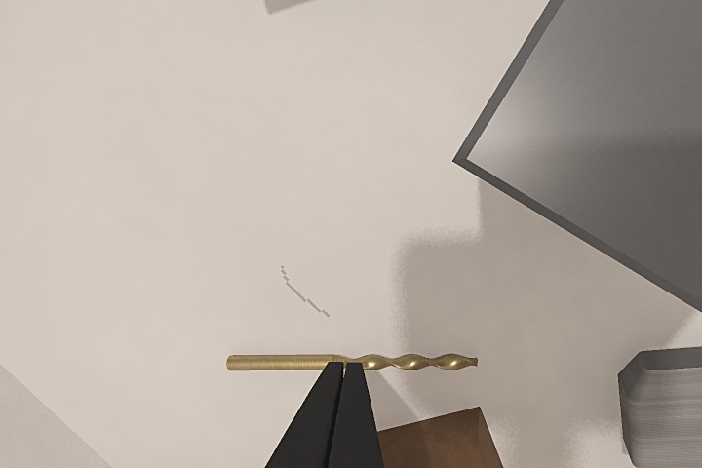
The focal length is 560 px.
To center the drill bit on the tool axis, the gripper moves 0.5 centimetres to the right and 0.1 centimetres up.
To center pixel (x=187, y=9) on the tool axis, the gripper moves 3.5 centimetres to the left and 8.5 centimetres up.
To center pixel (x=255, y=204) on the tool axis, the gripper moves 2.2 centimetres to the left and 4.0 centimetres up.
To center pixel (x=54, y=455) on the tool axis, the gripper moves 9.1 centimetres to the left and 4.1 centimetres down.
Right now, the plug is 7.6 centimetres from the gripper tips.
